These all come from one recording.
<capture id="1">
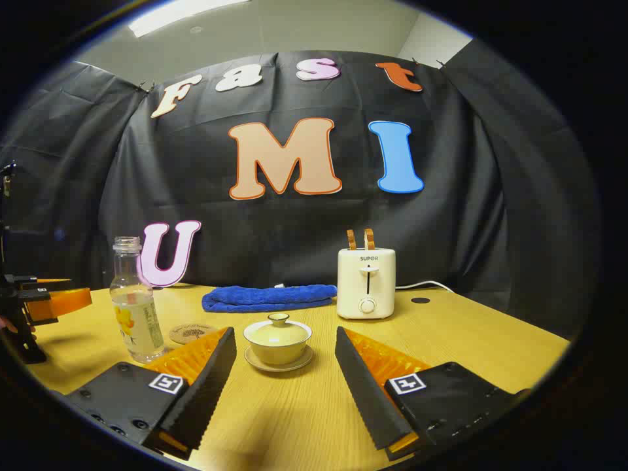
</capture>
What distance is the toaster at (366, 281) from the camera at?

41.5 cm.

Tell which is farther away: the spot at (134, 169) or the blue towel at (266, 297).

The spot at (134, 169).

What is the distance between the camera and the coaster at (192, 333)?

29.7 cm.

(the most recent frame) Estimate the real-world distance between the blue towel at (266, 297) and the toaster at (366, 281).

25.9 cm.

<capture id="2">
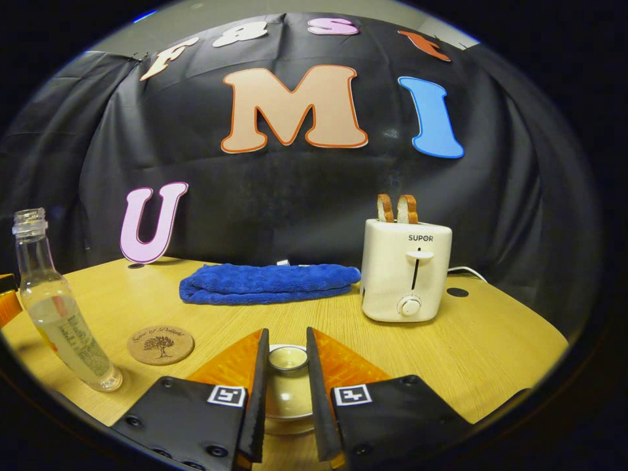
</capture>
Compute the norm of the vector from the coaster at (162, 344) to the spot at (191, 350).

4.2 cm.

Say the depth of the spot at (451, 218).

47.0 cm.

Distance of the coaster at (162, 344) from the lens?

17.5 cm.

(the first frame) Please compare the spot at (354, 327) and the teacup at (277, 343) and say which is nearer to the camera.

The teacup at (277, 343).

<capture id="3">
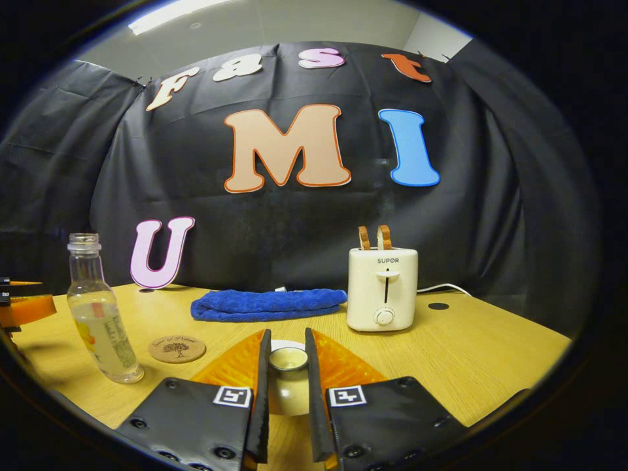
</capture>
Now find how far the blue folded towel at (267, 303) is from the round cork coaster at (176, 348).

24.0 cm.

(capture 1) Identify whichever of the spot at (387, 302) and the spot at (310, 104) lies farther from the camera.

The spot at (310, 104).

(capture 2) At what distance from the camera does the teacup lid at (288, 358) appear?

11.1 cm.

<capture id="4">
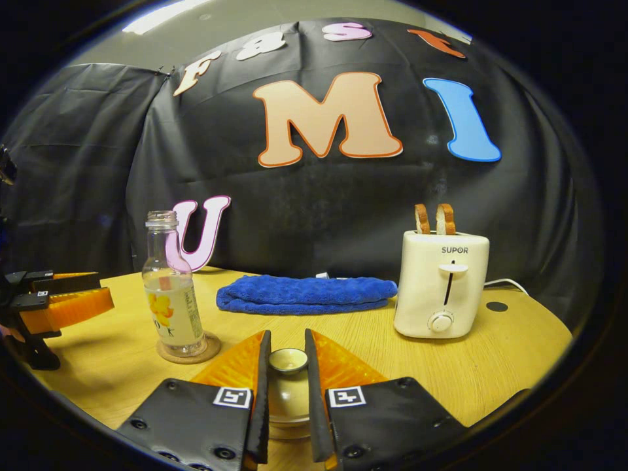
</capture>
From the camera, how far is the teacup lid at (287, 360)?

10.5 cm.

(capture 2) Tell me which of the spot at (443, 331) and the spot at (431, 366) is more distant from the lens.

The spot at (443, 331).

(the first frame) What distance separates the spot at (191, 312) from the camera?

41.9 cm.

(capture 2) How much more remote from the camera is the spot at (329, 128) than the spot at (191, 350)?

28.5 cm.

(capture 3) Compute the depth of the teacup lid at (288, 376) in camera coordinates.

9.2 cm.

